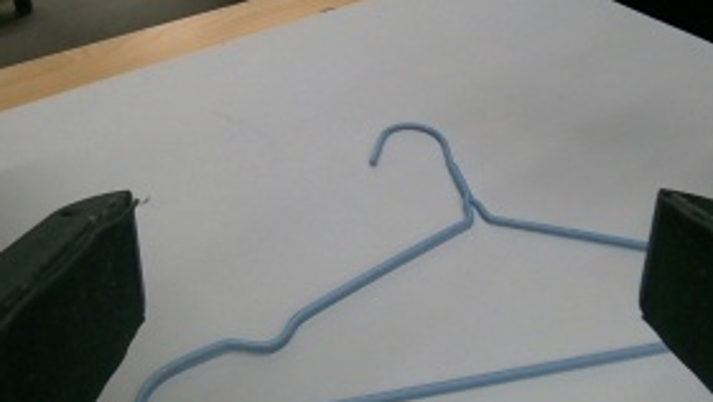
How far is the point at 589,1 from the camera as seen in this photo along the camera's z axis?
1.925 ft

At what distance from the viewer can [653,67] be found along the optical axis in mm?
496

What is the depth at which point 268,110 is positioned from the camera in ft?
1.329

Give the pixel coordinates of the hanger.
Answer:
(469, 209)

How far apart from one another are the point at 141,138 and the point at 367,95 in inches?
6.75

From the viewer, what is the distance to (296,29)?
0.495 metres

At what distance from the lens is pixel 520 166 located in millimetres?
383

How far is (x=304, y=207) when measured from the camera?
1.111 feet

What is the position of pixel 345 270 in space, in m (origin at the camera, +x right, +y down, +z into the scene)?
(-0.007, 0.038, 0.307)

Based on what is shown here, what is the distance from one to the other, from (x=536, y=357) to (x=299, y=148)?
197mm

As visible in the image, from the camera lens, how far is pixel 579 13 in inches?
22.09

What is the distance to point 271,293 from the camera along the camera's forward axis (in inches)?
11.49

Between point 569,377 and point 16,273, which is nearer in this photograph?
point 16,273

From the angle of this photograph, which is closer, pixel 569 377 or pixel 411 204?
pixel 569 377

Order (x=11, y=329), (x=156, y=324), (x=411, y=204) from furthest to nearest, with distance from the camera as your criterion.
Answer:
(x=411, y=204) > (x=156, y=324) > (x=11, y=329)

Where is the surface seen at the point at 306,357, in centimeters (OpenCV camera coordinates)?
(-2.4, 7.5, 26.8)

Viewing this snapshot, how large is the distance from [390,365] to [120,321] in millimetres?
202

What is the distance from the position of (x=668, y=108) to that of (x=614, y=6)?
0.186m
